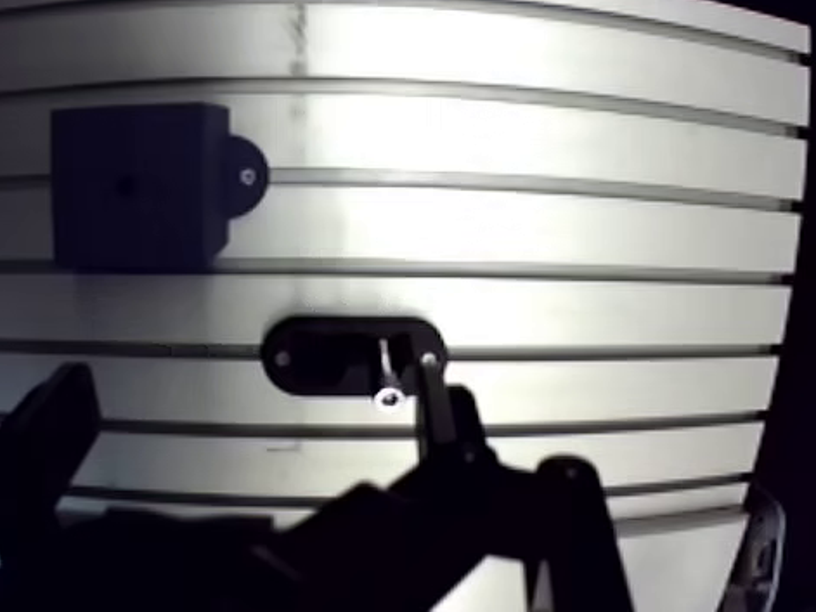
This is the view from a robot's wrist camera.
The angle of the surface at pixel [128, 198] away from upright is 88°.
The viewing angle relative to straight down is 16°.
